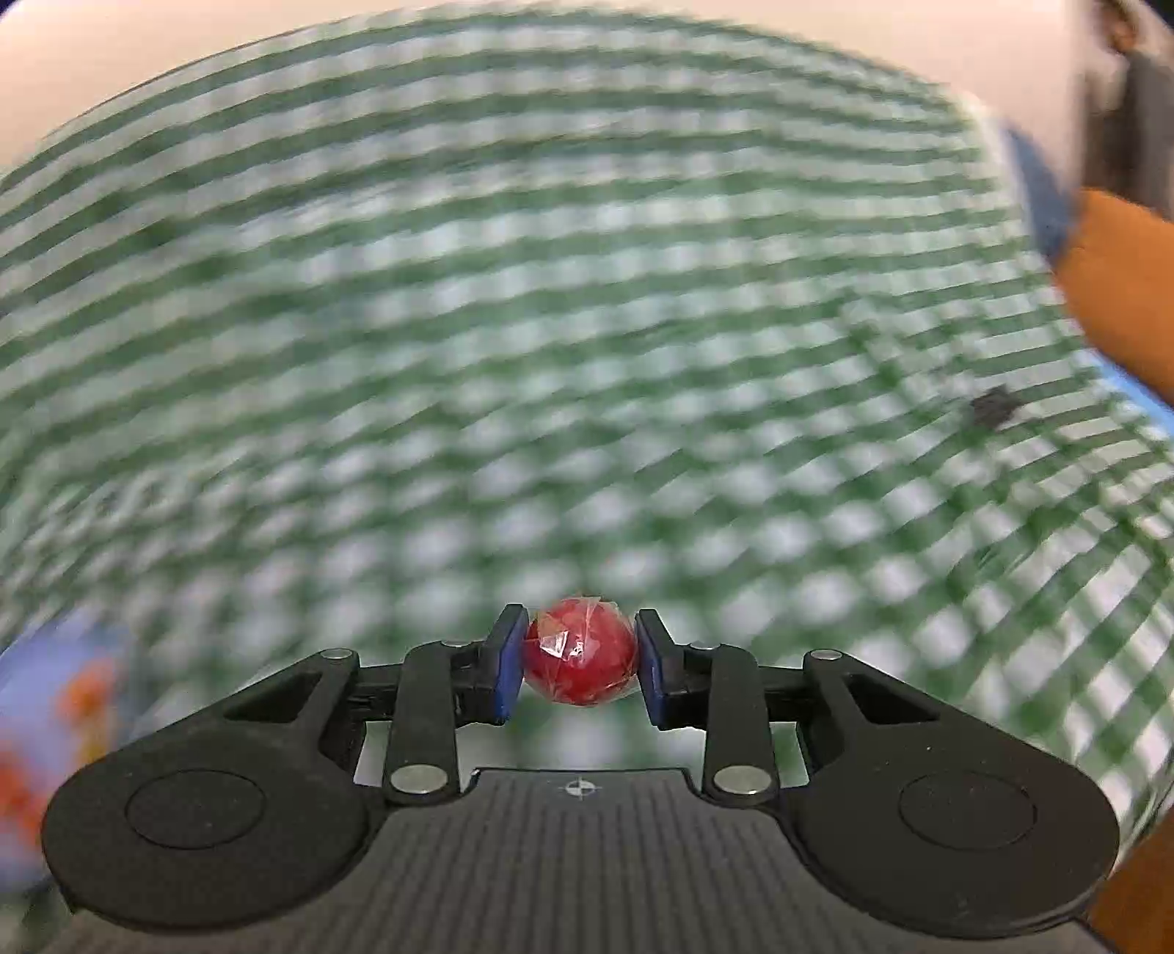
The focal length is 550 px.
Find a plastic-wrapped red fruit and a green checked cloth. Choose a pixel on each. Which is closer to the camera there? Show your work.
Plastic-wrapped red fruit: at (580, 654), depth ≈ 12.8 cm
Green checked cloth: at (389, 329), depth ≈ 49.2 cm
Depths: 12.8 < 49.2
Answer: plastic-wrapped red fruit
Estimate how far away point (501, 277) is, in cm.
51.3
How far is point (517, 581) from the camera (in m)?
0.338
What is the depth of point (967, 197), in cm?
59.4
